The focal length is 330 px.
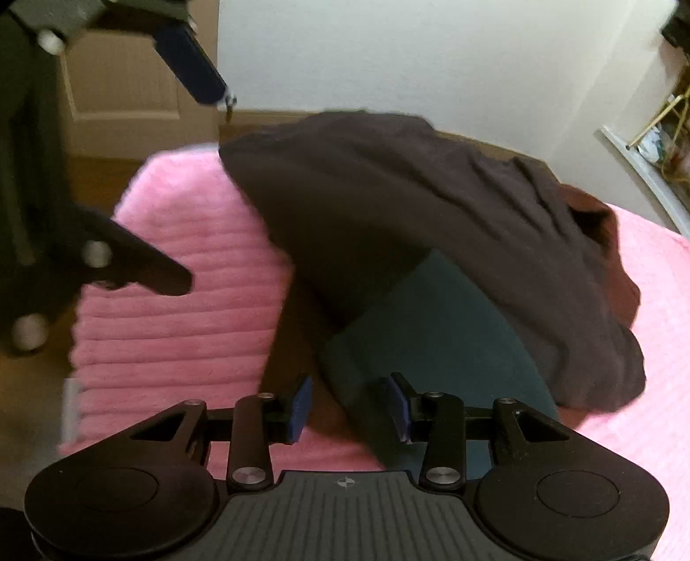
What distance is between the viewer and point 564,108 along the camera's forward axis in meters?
1.272

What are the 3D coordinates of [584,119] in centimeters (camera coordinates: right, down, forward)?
(112.8, -78.6, 112.6)

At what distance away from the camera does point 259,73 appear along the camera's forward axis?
3.708ft

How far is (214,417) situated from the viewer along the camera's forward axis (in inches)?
3.25

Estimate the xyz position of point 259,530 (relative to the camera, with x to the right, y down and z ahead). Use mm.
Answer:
(-14, 39, 40)

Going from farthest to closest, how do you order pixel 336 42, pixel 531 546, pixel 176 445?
pixel 336 42 > pixel 176 445 > pixel 531 546

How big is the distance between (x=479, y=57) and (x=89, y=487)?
170.7cm

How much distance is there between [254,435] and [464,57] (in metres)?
1.641

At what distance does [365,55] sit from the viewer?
1.162 meters

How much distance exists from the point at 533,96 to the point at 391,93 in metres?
0.791

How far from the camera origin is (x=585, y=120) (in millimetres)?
1126

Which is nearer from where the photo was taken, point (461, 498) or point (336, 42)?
point (461, 498)

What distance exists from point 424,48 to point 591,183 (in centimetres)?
96.9

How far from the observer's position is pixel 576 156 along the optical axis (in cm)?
123.6

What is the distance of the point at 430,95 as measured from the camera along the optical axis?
1.369 metres

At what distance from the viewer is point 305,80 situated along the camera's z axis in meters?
1.218

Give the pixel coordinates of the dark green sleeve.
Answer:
[439, 344]

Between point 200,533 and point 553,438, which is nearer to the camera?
point 200,533
